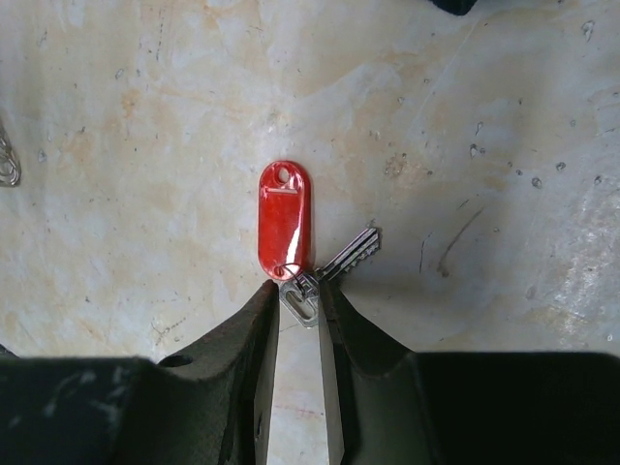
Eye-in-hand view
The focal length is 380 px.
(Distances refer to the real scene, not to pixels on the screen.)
The distance separating the spot at pixel <435, 91> and the spot at pixel <368, 275> is roughly 6.8 centimeters.
The distance from the camera to the spot at pixel <52, 171> comes out to 22.2 centimeters.
The camera sees the spot at pixel <522, 109> at a depth of 11.2 centimeters.
The straight-line distance between the spot at pixel <397, 276> and the spot at pixel <478, 262> is 2.8 centimeters.
The straight-line distance between the spot at pixel <151, 366> and the spot at pixel <52, 171> is 23.7 centimeters.
The spot at pixel <478, 262> sits 12.6 centimeters from the camera.
